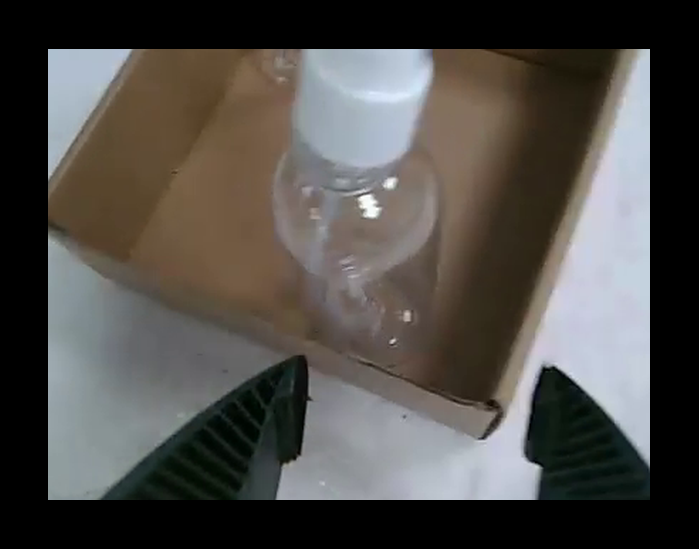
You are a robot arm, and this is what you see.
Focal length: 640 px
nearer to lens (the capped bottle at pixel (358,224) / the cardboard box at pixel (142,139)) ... The capped bottle.
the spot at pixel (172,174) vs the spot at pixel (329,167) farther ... The spot at pixel (172,174).
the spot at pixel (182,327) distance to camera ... 23.9 centimetres.
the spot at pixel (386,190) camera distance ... 14.1 centimetres.
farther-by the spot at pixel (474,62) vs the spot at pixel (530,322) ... 9.5 centimetres.
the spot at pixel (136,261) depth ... 25.0 centimetres.
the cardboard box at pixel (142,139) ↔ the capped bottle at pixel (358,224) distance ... 12.5 centimetres.
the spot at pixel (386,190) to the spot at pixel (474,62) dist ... 15.4 centimetres.
